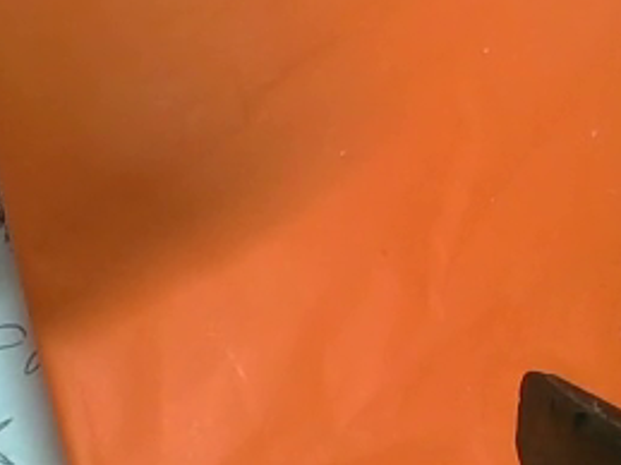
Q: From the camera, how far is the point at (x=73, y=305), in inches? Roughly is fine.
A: About 6 in.
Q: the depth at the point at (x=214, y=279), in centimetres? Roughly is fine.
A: About 18 cm.
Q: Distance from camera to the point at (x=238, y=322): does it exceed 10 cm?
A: Yes.
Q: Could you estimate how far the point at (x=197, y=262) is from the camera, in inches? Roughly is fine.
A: About 7 in.
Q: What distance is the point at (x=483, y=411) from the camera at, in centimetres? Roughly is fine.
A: About 23 cm.
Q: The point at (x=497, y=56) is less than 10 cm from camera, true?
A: No.
